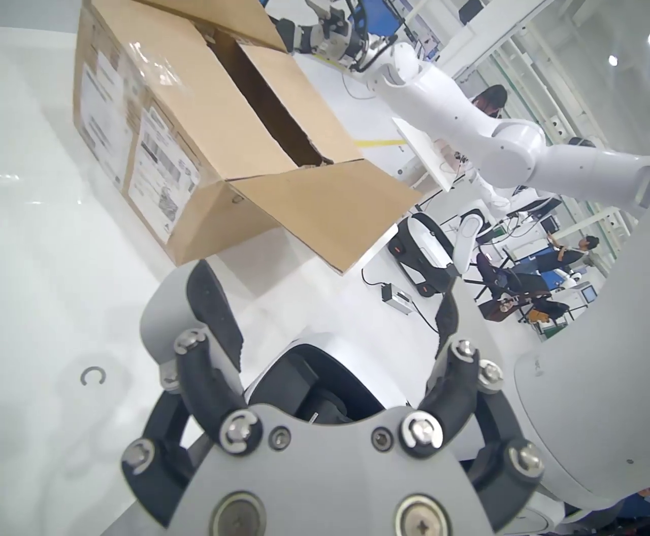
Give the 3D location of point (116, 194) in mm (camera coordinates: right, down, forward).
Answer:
(-261, -91, 281)

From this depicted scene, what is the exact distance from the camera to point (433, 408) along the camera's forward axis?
0.216 feet

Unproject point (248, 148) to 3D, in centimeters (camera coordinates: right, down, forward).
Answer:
(-7.8, -11.4, 22.7)

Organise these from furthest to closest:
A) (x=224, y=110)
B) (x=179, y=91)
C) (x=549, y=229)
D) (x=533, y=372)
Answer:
(x=549, y=229), (x=533, y=372), (x=224, y=110), (x=179, y=91)

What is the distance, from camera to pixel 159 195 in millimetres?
236

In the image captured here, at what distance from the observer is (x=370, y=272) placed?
1.74 meters

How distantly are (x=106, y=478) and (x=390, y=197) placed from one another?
41.0 centimetres

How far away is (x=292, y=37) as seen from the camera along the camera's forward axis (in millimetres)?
426

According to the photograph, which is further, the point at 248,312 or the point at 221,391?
the point at 248,312

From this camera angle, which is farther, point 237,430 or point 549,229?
point 549,229

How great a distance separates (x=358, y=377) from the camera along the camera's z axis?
755mm

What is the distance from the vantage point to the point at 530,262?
4338mm

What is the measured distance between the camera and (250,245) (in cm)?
37.6

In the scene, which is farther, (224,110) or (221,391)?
(224,110)

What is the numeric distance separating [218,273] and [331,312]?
3.492ft

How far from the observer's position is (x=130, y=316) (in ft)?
0.80

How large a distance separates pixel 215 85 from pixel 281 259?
0.795 feet

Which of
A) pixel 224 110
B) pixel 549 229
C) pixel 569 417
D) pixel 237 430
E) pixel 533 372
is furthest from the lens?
pixel 549 229

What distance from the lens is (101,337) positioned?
0.721ft

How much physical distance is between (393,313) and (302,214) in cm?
161.3

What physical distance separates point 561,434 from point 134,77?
1.885 feet

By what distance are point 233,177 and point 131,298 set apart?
0.18 m

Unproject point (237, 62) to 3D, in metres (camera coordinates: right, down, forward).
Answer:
(-0.138, -0.304, 0.341)
